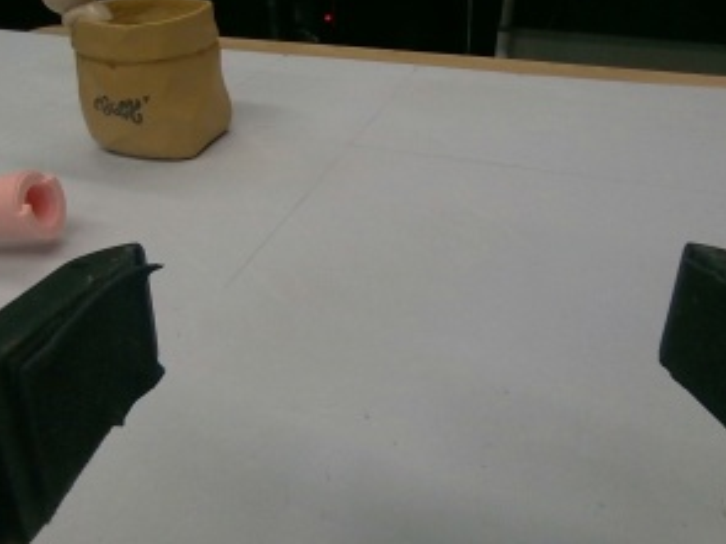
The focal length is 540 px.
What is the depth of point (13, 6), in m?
1.276
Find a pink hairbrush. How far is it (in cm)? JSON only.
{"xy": [11, 205], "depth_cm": 21.8}
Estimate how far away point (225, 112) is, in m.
0.324
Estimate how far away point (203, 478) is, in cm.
15.0
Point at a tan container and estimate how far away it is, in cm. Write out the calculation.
Location: (151, 89)
Endpoints: (80, 87), (219, 69)
Size in pixels = sqrt((219 - 80)^2 + (87 - 69)^2) = 140 px
Actual size: about 7.6 cm
Distance from the camera = focal length * actual size / size in pixels = 540 * 7.6 / 140 = 29.3 cm
